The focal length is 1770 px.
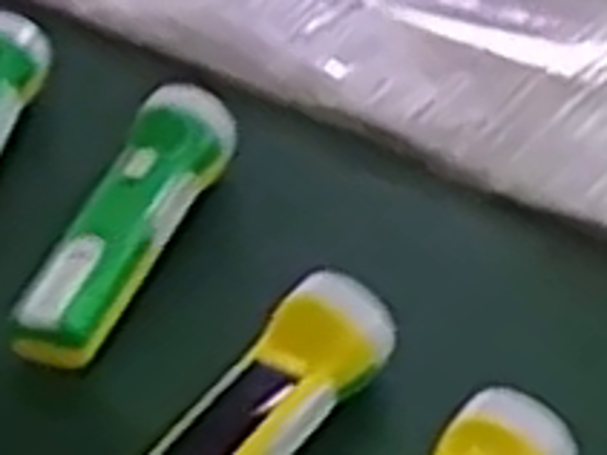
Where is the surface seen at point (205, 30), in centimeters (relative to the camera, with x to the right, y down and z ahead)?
(-5.8, -11.7, 106.0)

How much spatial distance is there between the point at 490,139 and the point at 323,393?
235 mm

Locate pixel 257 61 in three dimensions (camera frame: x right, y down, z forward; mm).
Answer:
(-26, -96, 1030)

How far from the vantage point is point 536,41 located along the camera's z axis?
1036 mm

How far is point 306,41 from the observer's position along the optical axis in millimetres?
1046

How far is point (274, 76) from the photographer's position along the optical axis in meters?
1.017

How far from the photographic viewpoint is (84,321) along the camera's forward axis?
2.767ft

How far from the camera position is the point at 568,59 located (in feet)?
3.352

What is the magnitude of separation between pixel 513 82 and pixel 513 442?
31.2 cm

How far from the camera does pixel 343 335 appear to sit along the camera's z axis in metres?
0.816

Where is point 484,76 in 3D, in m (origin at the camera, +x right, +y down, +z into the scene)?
(0.103, -0.086, 1.000)

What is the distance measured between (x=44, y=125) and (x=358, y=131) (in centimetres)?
17.4

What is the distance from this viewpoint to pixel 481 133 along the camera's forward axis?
3.146 ft

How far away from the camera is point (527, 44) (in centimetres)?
103.3

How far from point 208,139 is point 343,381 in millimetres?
191

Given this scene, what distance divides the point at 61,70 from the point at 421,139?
205 mm

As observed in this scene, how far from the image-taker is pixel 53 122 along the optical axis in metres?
0.956

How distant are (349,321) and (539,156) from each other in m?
0.189
